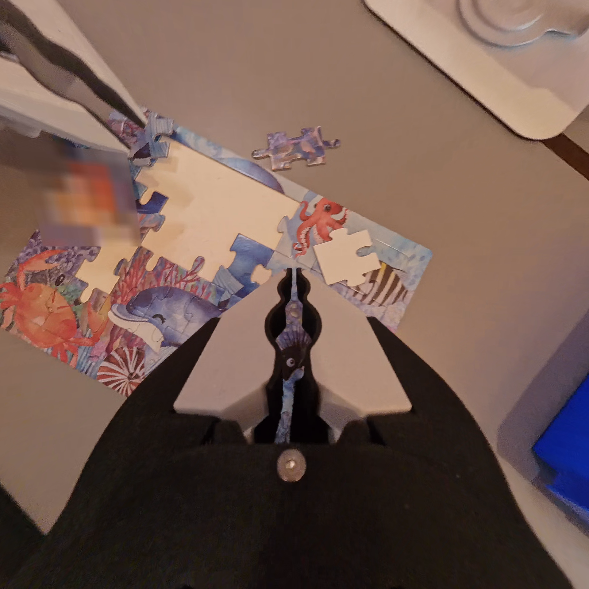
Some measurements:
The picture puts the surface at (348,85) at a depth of 22.1 centimeters.
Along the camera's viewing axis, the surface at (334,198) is 21.1 centimeters out.
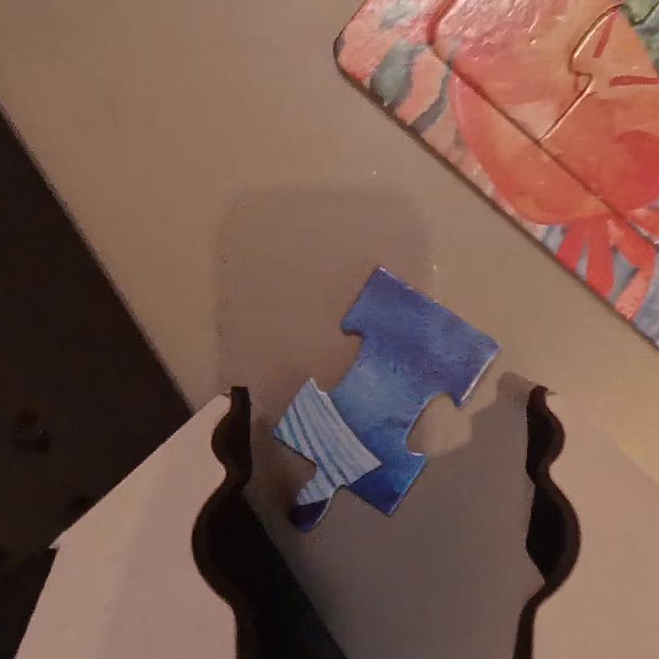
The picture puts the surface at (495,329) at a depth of 15.4 centimeters.
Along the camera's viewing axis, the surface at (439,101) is 16.1 centimeters out.
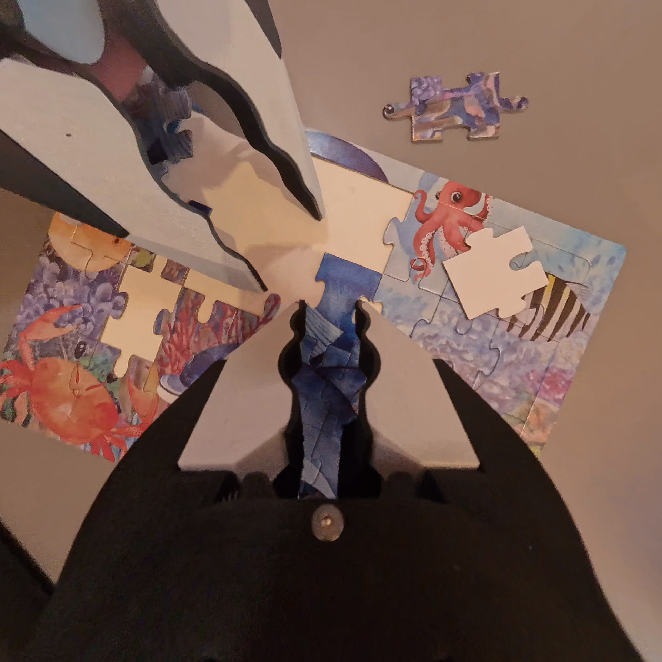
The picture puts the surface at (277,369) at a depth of 8.9 centimeters.
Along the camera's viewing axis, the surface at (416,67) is 15.2 centimeters out.
